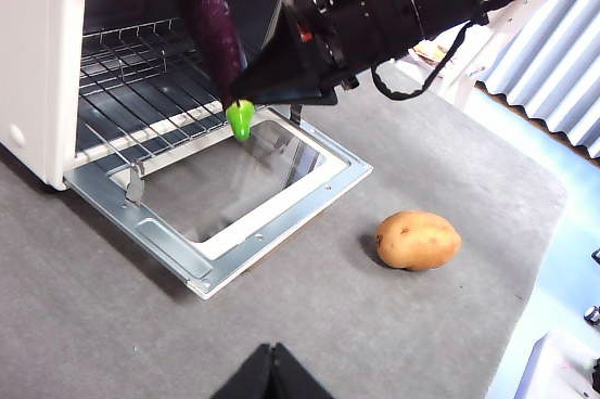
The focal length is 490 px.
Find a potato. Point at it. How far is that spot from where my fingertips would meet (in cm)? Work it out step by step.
Where the fingertips would meet: at (274, 379), depth ≈ 12.3 cm
Potato: at (416, 241), depth ≈ 50.0 cm
Ahead = object depth − fingertip depth = 50.0 − 12.3 = 37.7 cm
Right of the fingertips ≈ 14.6 cm
Down from the fingertips ≈ -4.9 cm
Distance = √(ahead² + right² + down²) = √(37.7² + 14.6² + (-4.9)²) = 40.7 cm
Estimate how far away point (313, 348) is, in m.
0.428
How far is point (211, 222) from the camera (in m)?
0.486
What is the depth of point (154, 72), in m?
0.569
